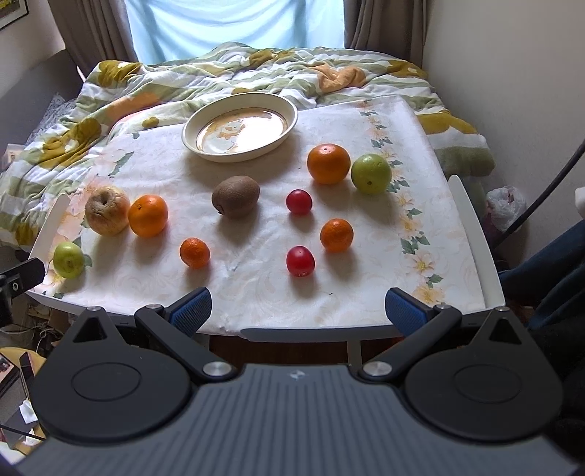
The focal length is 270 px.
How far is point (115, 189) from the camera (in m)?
0.32
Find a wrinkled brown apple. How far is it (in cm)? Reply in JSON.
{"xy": [108, 204], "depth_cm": 30.0}
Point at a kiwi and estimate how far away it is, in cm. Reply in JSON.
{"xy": [234, 197], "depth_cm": 31.5}
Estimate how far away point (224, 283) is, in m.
0.29
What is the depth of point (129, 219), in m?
0.31
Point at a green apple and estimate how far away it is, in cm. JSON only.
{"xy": [370, 171], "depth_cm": 32.5}
